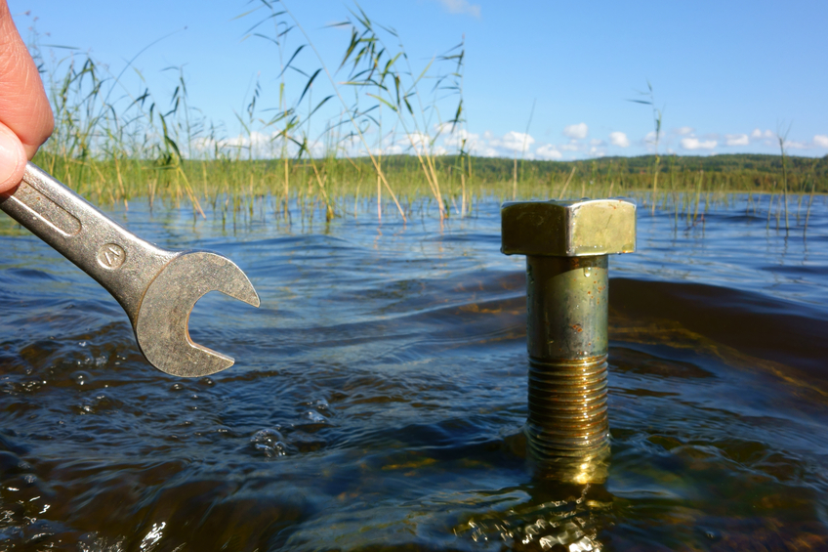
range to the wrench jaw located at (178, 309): 0.197 m
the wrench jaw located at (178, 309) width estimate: 0.037 m
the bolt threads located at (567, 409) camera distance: 0.204 m
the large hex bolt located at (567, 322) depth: 0.199 m
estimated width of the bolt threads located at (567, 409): 0.023 m
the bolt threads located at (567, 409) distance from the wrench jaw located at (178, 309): 0.118 m
